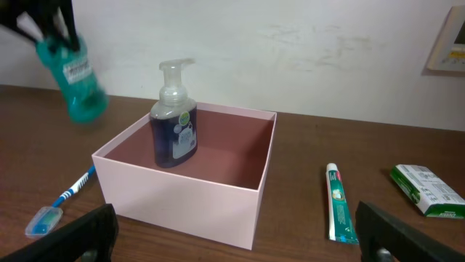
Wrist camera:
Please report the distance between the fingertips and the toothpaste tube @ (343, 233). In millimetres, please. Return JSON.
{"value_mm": 250}
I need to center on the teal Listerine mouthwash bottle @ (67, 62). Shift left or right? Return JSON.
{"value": "left"}
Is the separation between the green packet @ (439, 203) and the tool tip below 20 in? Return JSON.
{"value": true}
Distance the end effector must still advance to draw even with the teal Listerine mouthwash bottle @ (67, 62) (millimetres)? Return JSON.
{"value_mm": 297}
